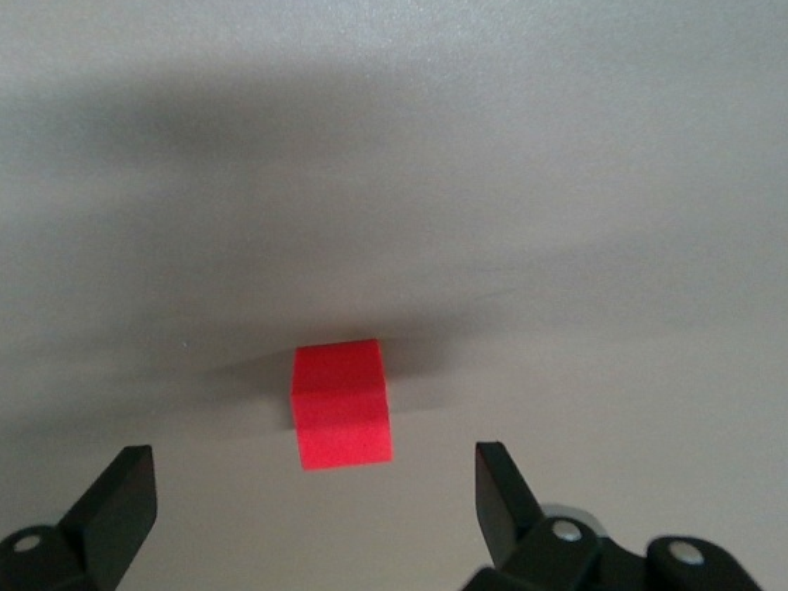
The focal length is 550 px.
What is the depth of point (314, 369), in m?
0.21
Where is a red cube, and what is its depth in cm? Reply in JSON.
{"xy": [341, 408], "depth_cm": 19.8}
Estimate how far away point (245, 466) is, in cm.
24.6
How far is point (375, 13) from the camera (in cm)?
18.3
